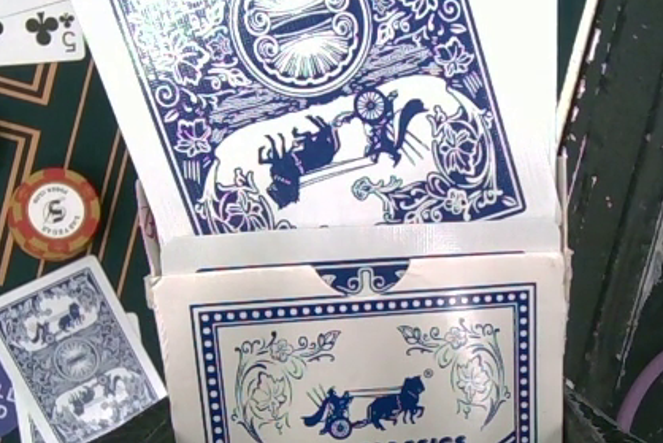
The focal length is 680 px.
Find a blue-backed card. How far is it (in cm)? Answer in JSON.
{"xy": [56, 326], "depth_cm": 33.5}
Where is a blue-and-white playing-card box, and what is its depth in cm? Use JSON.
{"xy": [365, 375], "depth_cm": 10.9}
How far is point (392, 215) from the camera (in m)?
0.108
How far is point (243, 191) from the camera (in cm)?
10.5
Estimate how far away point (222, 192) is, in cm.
10.5
